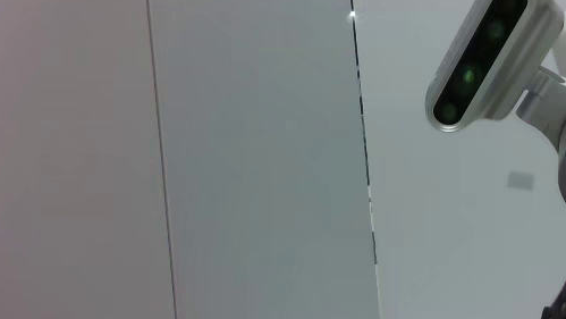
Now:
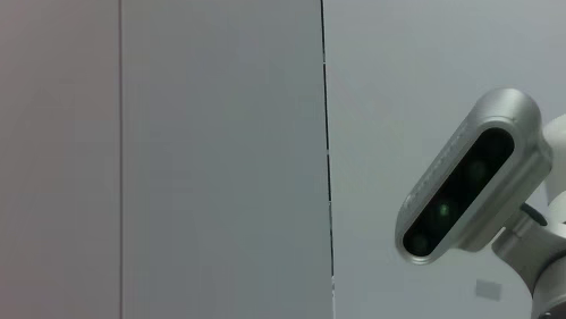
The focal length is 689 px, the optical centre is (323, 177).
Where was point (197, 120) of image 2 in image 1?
[223, 29]
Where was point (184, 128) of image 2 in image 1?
[211, 37]
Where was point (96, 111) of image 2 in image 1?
[125, 23]
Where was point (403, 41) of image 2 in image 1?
out of view
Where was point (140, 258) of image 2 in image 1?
[179, 163]
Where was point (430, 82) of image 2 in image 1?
out of view
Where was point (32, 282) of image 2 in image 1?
[82, 185]
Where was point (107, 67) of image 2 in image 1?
out of view
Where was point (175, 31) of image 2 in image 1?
out of view
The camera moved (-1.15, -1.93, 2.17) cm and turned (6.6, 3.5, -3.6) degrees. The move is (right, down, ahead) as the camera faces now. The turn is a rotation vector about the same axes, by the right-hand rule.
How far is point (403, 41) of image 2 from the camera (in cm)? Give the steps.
Same point in image 1: out of view, so can't triangulate
Estimated depth ≈ 90.2 cm
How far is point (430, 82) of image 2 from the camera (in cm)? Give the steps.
Same point in image 1: out of view, so can't triangulate
Estimated depth ≈ 88.5 cm
